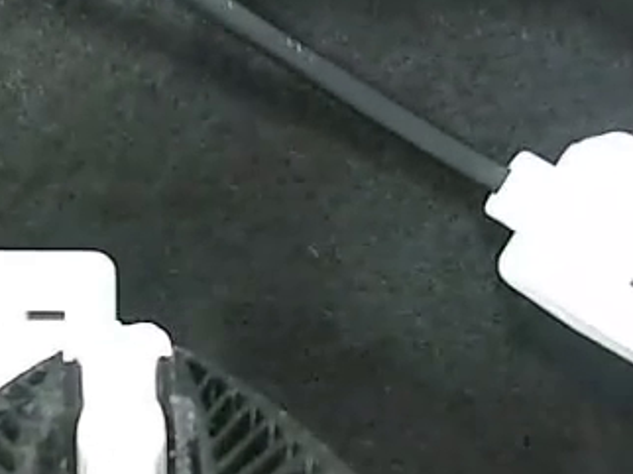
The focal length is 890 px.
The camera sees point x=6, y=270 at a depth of 142 mm.
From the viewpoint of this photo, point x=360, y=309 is 158 mm away.
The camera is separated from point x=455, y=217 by 159 mm.
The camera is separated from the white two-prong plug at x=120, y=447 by 114 mm.
